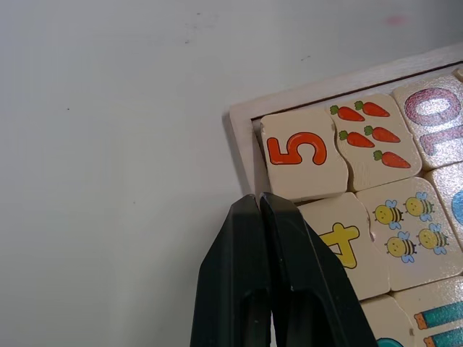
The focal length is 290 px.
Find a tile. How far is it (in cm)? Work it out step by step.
Pixel: (306, 166)
Edges: (296, 110), (312, 199)
Apparent size = sqrt((312 - 296)^2 + (199 - 110)^2) = 90 px
Actual size ≈ 3.6 cm
Distance from the camera = focal length * actual size / apparent size = 290 * 3.6 / 90 = 11.6 cm
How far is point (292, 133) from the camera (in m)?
0.11
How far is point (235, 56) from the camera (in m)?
0.13
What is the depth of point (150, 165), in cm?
11.6
